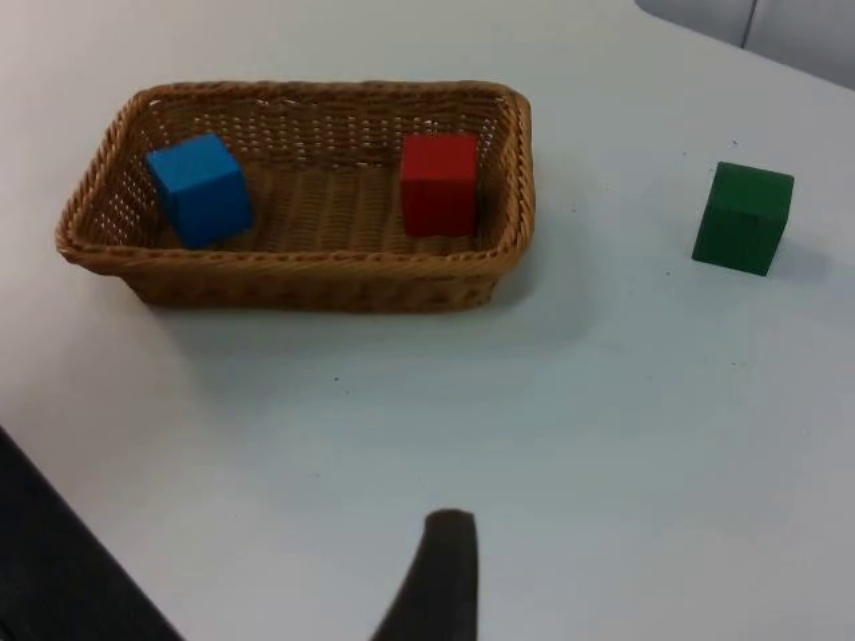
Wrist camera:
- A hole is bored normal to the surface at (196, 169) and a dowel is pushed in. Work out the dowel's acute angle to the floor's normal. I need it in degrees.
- 1°
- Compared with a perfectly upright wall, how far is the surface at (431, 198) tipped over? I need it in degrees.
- 2°
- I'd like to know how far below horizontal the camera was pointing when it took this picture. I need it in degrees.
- 47°
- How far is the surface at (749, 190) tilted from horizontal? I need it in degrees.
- 0°
